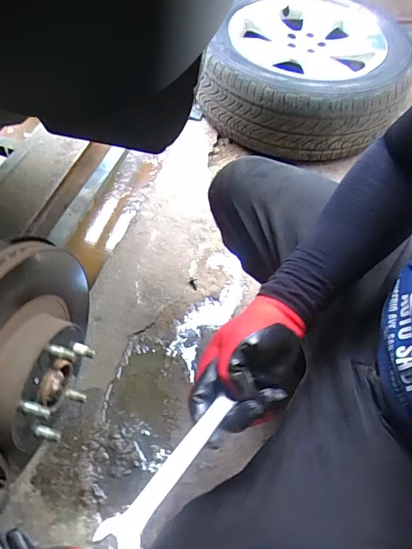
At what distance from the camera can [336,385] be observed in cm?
47.8

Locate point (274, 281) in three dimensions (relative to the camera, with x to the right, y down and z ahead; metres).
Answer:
(0.073, 0.008, 0.435)

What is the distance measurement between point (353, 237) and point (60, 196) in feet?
3.142

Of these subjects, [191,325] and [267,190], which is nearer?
[267,190]

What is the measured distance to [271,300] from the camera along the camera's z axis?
0.421 metres

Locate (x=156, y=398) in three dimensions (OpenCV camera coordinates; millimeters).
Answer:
(-97, 244, 793)

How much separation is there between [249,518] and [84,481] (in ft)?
1.381

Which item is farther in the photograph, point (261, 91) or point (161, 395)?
point (261, 91)

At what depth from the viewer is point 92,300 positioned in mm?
888

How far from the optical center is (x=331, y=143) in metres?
1.168

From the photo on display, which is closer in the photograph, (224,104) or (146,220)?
(146,220)

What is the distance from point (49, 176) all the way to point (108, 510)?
765mm

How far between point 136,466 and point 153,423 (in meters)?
0.079

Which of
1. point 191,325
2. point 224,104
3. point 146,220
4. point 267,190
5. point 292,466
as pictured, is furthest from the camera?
point 224,104

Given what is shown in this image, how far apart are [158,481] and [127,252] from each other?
72.4cm

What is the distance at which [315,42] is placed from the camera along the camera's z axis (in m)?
1.303

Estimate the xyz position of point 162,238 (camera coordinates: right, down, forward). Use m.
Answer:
(-0.109, -0.091, 1.021)

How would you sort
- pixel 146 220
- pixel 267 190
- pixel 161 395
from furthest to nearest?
pixel 146 220 → pixel 161 395 → pixel 267 190

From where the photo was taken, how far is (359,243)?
0.432 meters

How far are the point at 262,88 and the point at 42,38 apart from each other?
704 millimetres

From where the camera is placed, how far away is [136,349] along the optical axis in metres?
0.846

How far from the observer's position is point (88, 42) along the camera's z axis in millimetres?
546

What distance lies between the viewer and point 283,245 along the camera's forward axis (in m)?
0.595
